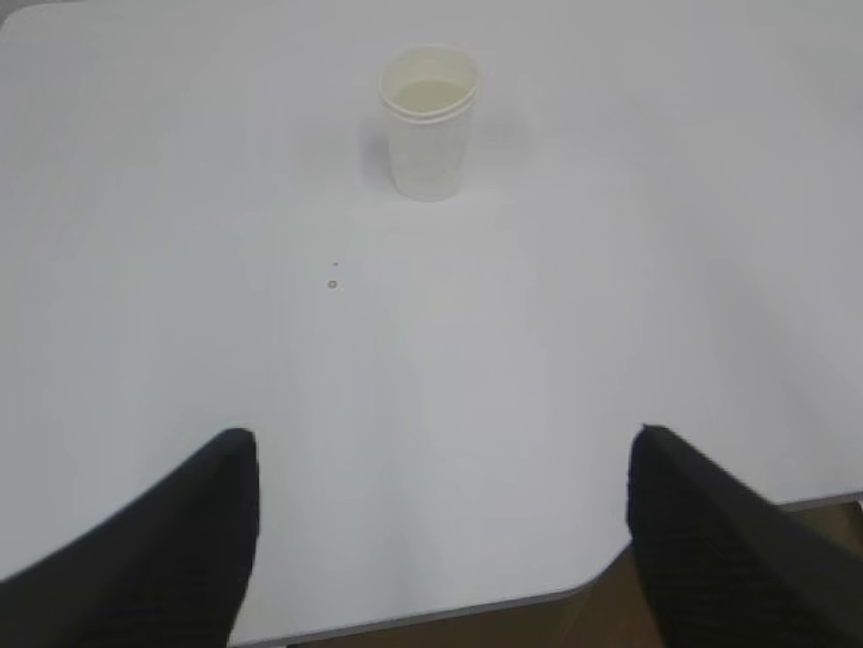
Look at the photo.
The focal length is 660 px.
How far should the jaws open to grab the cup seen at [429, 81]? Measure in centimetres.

5.6 centimetres

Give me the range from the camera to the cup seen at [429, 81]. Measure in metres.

0.481 metres

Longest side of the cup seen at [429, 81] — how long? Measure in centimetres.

10.6 centimetres

